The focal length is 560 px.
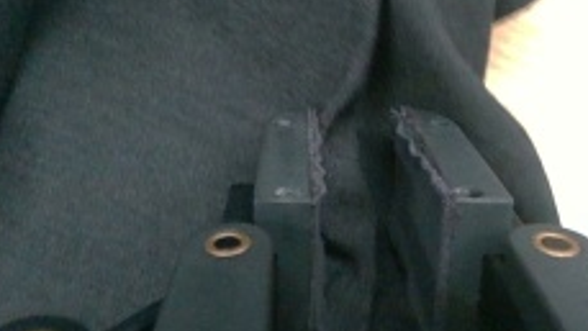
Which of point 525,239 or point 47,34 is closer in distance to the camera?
point 525,239

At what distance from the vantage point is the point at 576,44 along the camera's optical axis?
0.121m

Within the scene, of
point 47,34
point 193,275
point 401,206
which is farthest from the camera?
point 47,34

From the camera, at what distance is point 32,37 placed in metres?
0.112

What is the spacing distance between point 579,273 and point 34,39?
104 mm

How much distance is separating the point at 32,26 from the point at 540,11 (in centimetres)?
10.9

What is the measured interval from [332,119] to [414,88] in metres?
0.015

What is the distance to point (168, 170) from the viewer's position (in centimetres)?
9.8

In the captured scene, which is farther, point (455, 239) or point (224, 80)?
point (224, 80)

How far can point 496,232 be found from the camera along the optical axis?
71 millimetres

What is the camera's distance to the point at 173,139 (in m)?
0.100

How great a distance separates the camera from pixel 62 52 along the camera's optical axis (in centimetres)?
11.0

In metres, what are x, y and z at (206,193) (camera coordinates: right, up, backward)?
(-0.015, -0.005, -0.097)

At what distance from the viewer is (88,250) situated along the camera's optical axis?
95 millimetres

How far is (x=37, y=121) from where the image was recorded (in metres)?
0.103

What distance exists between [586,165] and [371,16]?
2.21 inches

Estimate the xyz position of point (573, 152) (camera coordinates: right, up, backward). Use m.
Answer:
(0.058, 0.003, -0.115)

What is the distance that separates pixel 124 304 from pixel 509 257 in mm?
60

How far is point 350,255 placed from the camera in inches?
3.59

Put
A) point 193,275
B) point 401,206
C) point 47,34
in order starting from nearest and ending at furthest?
point 193,275, point 401,206, point 47,34

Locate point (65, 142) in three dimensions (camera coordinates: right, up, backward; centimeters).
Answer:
(-4.1, 0.4, -10.1)

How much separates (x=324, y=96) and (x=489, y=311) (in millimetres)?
47

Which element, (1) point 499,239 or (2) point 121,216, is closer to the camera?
(1) point 499,239
